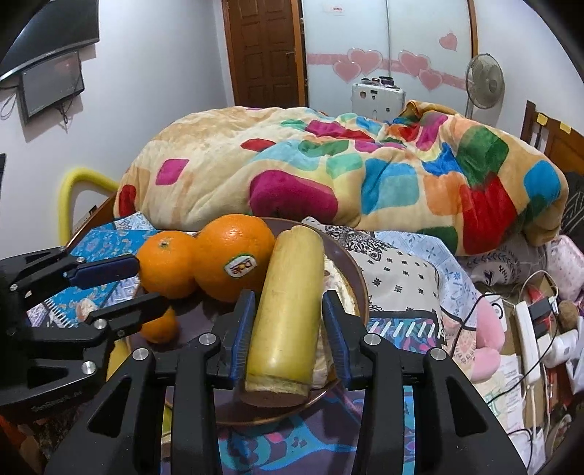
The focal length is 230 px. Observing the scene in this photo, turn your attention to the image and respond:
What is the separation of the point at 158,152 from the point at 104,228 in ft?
1.11

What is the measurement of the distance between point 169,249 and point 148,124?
169.9cm

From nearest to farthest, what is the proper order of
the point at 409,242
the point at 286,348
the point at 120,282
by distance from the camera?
the point at 286,348 < the point at 120,282 < the point at 409,242

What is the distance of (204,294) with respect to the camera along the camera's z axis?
7.28 inches

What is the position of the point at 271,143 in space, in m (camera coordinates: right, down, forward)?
(-0.036, -0.265, 0.562)

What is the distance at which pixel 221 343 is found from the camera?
0.08 m

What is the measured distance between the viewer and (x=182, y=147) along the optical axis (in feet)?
1.80

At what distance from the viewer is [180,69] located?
1410mm

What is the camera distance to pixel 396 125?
2.515 ft

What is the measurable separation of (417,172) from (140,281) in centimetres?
49.4

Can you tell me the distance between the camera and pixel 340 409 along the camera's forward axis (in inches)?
4.38

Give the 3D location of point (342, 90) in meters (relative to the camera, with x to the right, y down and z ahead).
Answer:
(0.472, -1.242, 1.503)

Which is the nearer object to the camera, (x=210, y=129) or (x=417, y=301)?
(x=417, y=301)

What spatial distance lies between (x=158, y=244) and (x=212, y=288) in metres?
0.06

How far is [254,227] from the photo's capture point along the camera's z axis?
0.15 meters

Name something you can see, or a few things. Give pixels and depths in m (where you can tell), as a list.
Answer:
- plate (360,289): 0.158 m
- power strip (529,336)

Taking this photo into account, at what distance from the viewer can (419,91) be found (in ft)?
4.19

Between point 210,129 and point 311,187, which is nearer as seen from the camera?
point 311,187
